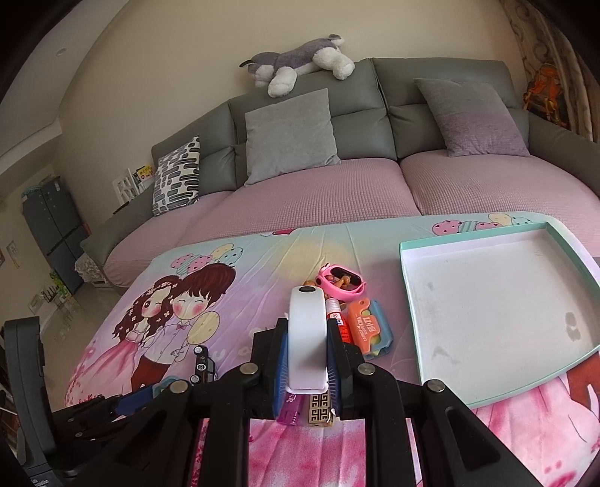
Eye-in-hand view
Question: Let me know the depth of pixel (428, 350). Roughly is fine.
Answer: About 20 cm from the camera.

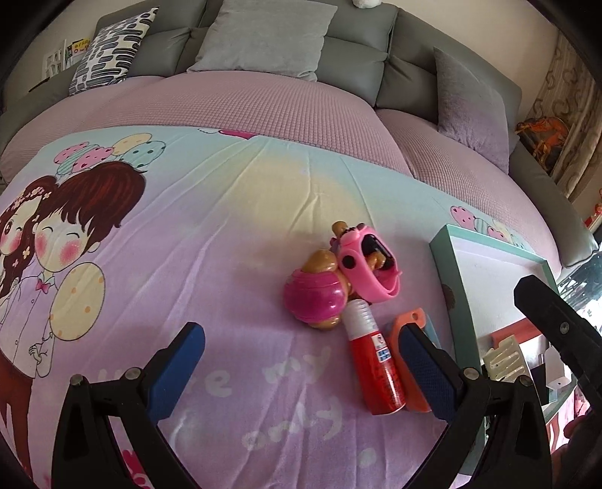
Question: Let me know the depth of pixel (268, 271). Roughly is fine.
Answer: About 16 cm from the camera.

